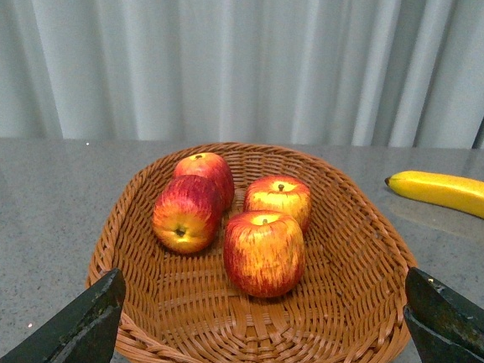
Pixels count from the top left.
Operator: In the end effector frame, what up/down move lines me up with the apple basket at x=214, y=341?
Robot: 14.0 cm down
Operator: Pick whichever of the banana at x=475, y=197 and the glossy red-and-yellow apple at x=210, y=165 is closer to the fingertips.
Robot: the glossy red-and-yellow apple
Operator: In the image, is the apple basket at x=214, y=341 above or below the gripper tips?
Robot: below
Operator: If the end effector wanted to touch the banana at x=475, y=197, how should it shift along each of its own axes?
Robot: 30.0 cm right, 13.3 cm down, 28.6 cm forward
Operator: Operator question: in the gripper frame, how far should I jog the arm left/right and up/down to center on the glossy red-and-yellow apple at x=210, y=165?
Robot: 2.9 cm left, 7.6 cm down
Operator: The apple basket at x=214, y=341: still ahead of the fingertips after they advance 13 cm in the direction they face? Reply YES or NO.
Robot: NO
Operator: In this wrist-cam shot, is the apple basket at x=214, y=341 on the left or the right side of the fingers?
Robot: left
